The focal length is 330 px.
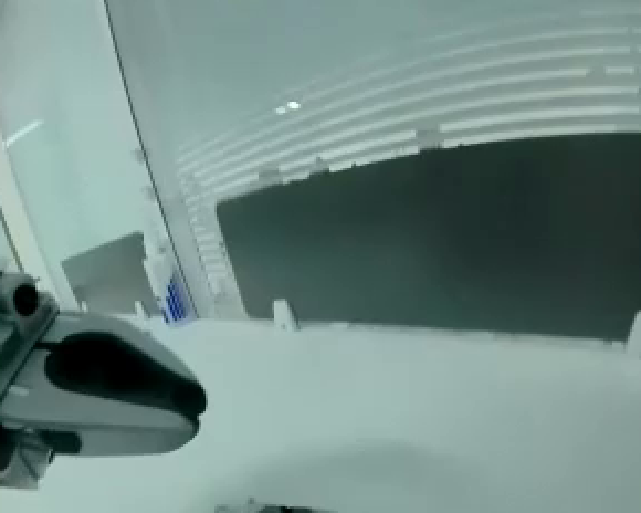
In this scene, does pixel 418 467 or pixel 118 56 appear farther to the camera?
pixel 118 56

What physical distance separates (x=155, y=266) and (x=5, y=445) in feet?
2.158

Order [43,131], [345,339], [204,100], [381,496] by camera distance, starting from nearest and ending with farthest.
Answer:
[381,496] < [345,339] < [204,100] < [43,131]

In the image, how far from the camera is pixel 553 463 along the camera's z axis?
0.722ft

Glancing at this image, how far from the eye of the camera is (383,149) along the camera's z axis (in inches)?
18.09

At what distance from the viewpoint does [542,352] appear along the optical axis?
1.219 feet

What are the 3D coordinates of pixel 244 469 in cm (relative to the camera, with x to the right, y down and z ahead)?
(-7.7, 21.6, 28.8)

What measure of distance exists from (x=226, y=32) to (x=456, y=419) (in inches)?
26.07

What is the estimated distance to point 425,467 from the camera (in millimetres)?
251

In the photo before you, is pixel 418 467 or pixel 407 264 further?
pixel 407 264

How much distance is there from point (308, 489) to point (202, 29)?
28.29 inches

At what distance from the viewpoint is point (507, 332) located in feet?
1.340

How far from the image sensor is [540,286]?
14.70 inches

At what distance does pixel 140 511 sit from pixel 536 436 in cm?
40.2

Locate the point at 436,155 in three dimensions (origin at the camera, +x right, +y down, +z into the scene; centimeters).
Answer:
(13.9, -12.4, 40.4)

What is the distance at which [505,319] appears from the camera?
16.00 inches

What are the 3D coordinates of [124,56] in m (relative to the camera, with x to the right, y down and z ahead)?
(-0.423, -0.475, 0.660)

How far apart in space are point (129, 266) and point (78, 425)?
843 mm

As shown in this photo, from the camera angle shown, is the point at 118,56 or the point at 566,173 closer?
the point at 566,173

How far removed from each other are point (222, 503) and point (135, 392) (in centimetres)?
16.0

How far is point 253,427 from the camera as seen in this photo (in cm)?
35.4

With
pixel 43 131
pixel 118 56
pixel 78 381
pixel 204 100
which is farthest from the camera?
pixel 43 131

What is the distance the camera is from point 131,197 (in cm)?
77.8
